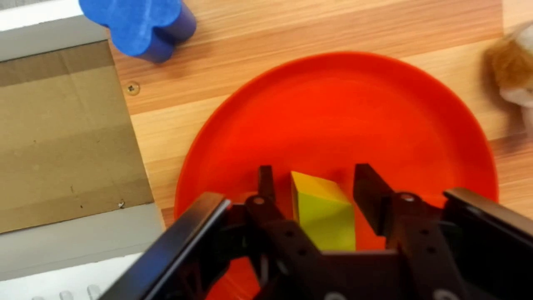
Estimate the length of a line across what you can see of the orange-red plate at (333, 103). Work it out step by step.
Real size ≈ 15.3 cm
Opposite edges: (193, 143), (476, 122)
Size in pixels = sqrt((476 - 193)^2 + (143 - 122)^2) = 284 px
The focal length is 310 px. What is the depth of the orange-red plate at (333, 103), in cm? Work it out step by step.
Depth = focal length * real size / size in pixels = 310 * 15.3 / 284 = 16.7 cm
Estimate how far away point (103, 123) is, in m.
0.273
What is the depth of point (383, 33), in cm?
17.4
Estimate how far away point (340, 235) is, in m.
0.156
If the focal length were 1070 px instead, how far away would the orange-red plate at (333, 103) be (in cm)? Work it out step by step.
Depth = focal length * real size / size in pixels = 1070 * 15.3 / 284 = 57.6 cm
